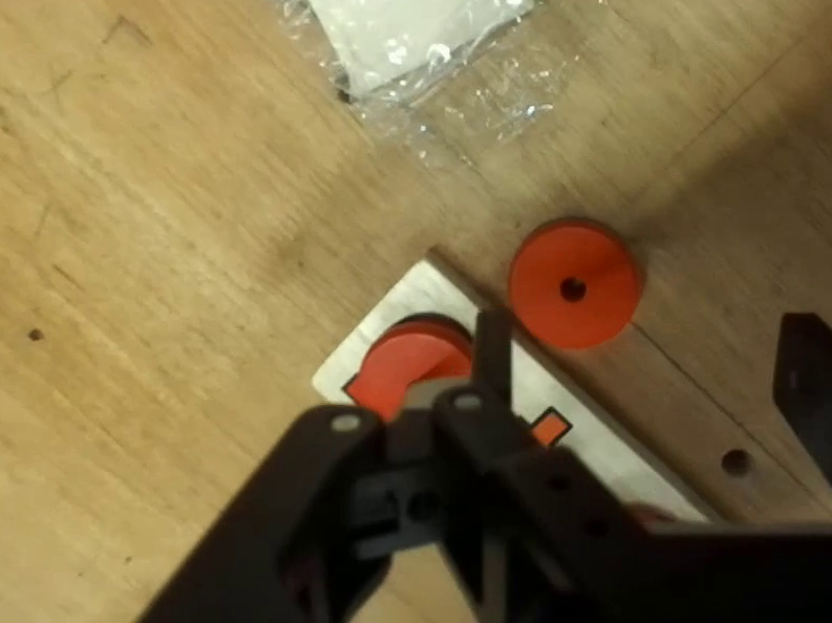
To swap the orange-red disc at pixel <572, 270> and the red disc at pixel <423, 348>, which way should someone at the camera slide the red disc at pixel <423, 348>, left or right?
right
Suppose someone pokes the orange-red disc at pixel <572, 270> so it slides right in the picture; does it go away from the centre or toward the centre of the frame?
away from the centre
